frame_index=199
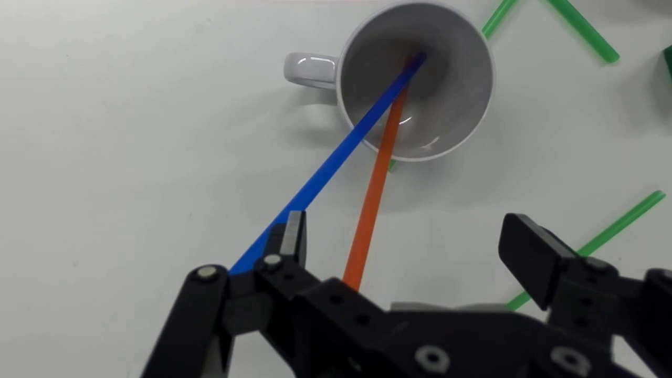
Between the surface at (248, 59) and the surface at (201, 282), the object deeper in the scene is the surface at (248, 59).
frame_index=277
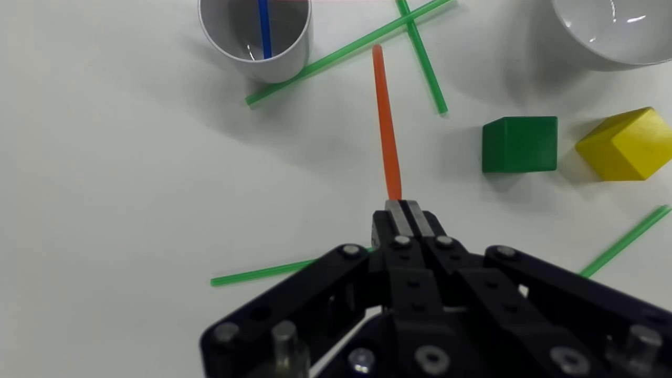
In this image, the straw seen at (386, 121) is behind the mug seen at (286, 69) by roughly 5.4 centimeters.
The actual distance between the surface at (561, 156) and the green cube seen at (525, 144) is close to 8.0 centimeters.
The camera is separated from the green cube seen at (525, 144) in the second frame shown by 32.7 centimeters.
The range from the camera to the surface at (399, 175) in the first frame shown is 31.6 centimeters.
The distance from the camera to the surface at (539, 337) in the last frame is 7.5 centimeters.
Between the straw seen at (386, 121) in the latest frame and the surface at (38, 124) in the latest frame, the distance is 38.0 centimeters.
